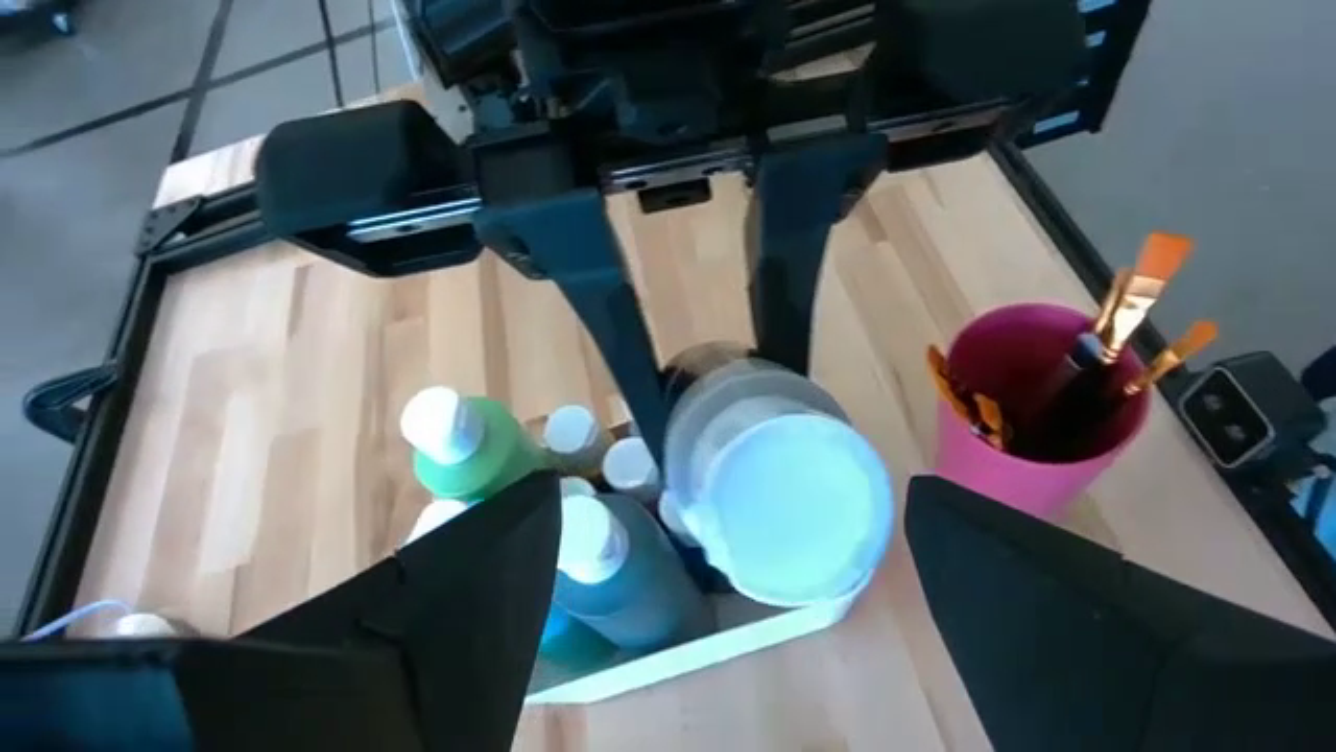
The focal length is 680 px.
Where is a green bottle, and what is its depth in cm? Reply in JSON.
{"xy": [474, 450], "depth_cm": 28.7}
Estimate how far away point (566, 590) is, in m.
0.253
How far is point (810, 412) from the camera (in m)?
0.094
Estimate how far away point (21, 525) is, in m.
1.651
